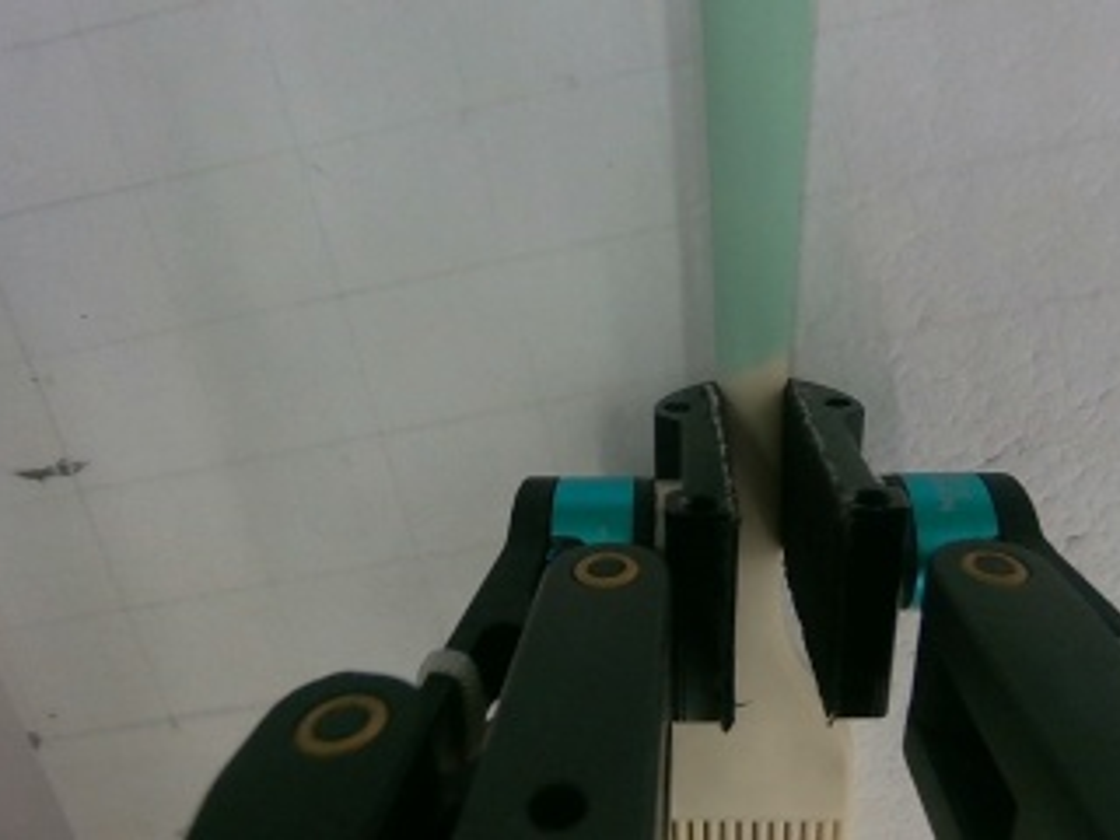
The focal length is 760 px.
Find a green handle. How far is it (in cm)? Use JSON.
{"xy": [761, 173], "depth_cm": 9.7}
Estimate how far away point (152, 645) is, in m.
0.119
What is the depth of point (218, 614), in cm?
11.7
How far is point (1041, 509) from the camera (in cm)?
10.8
